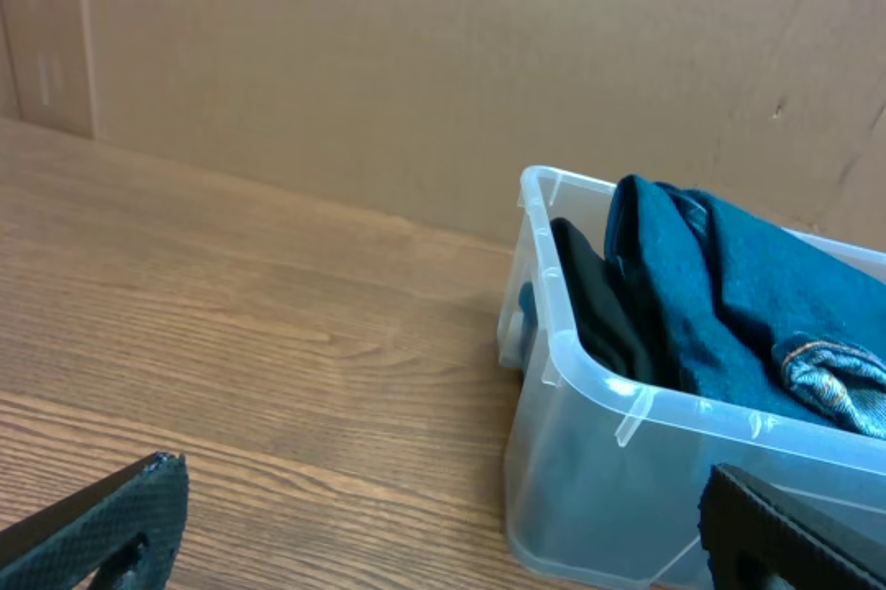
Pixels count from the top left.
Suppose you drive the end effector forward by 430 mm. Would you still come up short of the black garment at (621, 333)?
No.
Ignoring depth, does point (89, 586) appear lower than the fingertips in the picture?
Yes.
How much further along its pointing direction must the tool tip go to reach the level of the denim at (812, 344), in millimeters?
127 mm.
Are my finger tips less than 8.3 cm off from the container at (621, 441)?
No.
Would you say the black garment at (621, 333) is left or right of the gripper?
Right.
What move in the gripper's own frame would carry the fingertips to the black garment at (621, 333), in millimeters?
Right 95 mm / down 70 mm / forward 176 mm.
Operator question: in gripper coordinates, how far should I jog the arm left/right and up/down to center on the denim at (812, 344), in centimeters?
Right 16.1 cm / down 4.8 cm.
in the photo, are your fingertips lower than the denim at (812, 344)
Yes.
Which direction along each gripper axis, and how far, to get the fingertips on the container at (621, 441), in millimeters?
Right 69 mm / down 68 mm / forward 88 mm.
